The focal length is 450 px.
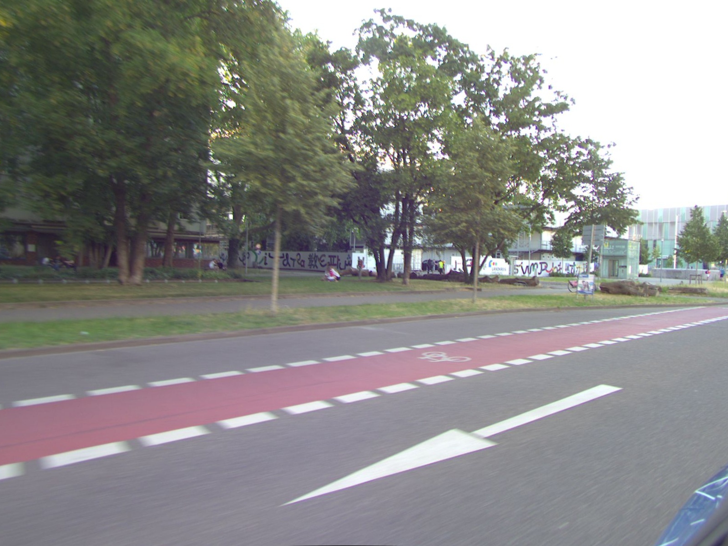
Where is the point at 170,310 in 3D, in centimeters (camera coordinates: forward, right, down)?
(1172, -509, 96)

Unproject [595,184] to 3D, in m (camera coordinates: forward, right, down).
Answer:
(23.83, 11.96, -4.39)

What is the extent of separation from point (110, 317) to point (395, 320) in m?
7.24

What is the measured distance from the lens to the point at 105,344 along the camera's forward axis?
808 cm

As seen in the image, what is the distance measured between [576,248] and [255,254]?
44.7 meters

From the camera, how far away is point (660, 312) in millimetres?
16586

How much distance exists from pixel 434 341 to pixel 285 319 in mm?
3842

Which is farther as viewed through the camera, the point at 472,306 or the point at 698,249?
the point at 698,249

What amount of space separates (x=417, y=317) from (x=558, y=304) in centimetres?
772

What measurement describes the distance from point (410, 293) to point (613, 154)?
1290 centimetres

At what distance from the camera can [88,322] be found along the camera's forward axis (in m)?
9.83

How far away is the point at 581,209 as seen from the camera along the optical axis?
2402cm

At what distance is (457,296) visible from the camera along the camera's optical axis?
783 inches

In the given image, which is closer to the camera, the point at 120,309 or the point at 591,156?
the point at 120,309

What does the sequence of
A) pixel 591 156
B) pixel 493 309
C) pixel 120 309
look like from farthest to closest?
pixel 591 156 → pixel 493 309 → pixel 120 309

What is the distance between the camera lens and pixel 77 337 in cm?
816

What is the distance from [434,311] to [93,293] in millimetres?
10714

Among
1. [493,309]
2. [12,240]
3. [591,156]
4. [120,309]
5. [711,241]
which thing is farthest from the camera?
[12,240]

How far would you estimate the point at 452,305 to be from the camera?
16.6m

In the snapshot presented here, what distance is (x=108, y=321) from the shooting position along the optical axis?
401 inches

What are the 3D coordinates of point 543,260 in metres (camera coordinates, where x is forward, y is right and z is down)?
(57.57, 22.51, -1.50)

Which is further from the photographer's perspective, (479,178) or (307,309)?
(479,178)

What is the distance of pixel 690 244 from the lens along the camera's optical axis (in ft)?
118
